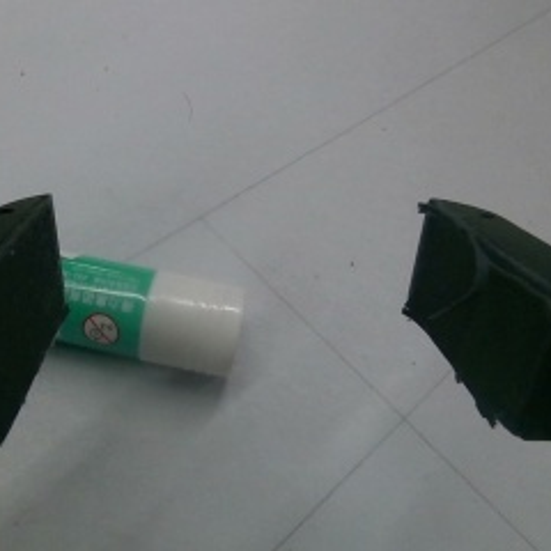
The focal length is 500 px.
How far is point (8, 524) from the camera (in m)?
0.12
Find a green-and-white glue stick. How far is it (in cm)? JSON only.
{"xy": [154, 315], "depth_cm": 13.4}
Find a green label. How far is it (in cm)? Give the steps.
Location: (109, 285)
Edge pixels: (92, 346), (109, 263)
Apparent span = √((109 - 92)² + (346 - 263)²) = 85 px
Actual span ≈ 2.3 cm
Distance from the camera = focal length × actual span / apparent span = 500 × 2.3 / 85 = 13.5 cm
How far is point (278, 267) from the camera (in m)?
0.17
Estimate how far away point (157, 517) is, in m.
0.13
